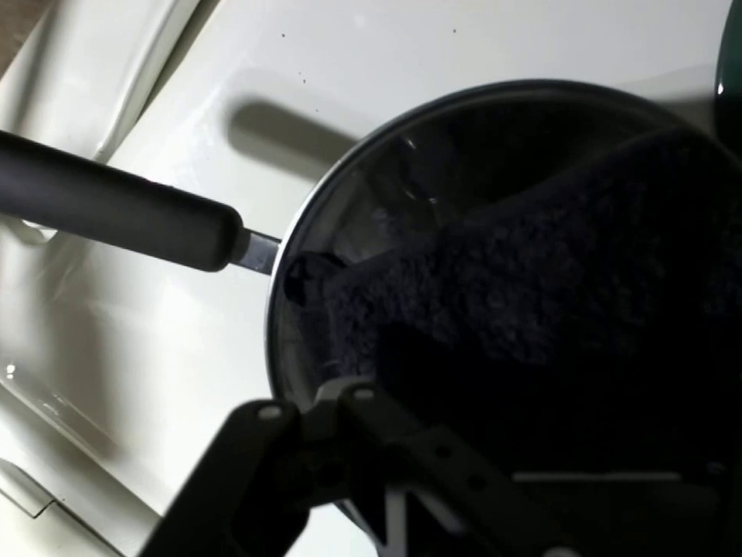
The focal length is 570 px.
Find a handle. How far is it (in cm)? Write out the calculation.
Pixel: (85, 189)
Opposite edges: (84, 237), (108, 166)
Span in the image = sqrt((108 - 84)**2 + (237 - 166)**2) = 75 px
Real span ~ 2.7 cm
Distance from the camera = focal length * real span / span in the image = 570 * 2.7 / 75 = 20.5 cm
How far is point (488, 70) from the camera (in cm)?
29.6
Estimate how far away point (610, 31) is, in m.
0.28
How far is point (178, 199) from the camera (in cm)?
20.9
